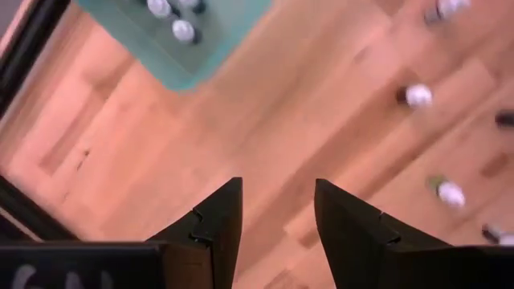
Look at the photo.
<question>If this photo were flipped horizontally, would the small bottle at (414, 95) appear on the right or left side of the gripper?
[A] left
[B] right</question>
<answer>[A] left</answer>
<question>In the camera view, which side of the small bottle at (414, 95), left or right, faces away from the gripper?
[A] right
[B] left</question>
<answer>[A] right</answer>
